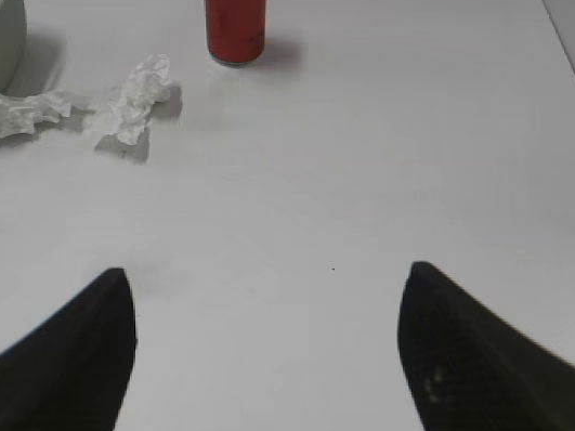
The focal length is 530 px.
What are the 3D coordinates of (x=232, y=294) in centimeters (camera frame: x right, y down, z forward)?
(-3.8, 5.3, 36.2)

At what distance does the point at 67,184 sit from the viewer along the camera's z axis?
40.9 cm

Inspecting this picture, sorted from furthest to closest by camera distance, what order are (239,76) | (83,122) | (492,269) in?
(239,76), (83,122), (492,269)

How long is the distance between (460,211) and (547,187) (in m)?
0.08

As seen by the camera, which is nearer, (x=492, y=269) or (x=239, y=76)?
(x=492, y=269)

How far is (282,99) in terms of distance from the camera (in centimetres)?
48.7

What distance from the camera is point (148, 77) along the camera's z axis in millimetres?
441

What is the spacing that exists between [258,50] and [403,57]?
148mm

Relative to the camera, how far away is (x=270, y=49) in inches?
20.90

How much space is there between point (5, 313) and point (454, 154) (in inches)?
14.27

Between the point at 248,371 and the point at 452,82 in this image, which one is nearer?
the point at 248,371

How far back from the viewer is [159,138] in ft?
1.46

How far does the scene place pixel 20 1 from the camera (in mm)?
453

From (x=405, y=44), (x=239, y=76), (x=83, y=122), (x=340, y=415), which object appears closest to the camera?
(x=340, y=415)

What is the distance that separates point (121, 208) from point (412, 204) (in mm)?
224

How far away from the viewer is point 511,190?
0.44 meters

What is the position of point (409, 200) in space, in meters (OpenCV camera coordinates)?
(0.097, -0.012, 0.423)

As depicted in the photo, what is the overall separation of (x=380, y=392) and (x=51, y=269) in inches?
9.12

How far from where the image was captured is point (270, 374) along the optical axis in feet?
1.08

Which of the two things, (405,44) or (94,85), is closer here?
(94,85)

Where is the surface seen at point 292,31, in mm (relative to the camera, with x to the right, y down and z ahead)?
(6, -192, 551)

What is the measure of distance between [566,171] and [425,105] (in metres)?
0.13

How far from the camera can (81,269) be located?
366mm
